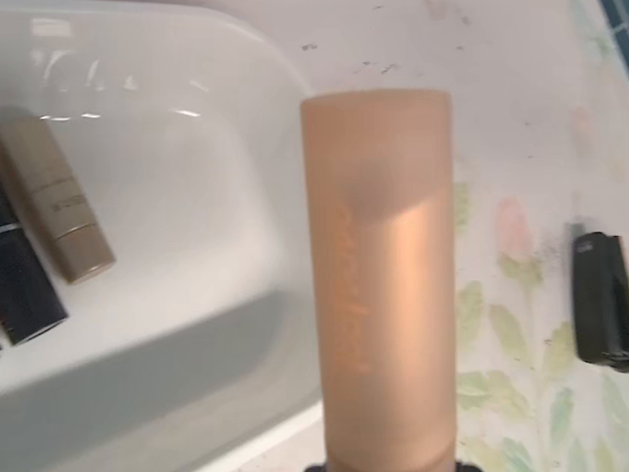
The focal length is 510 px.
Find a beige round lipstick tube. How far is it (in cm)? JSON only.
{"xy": [374, 138], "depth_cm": 6.7}
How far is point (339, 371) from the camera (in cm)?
7.3
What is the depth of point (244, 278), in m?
0.254
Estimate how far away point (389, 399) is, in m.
0.071
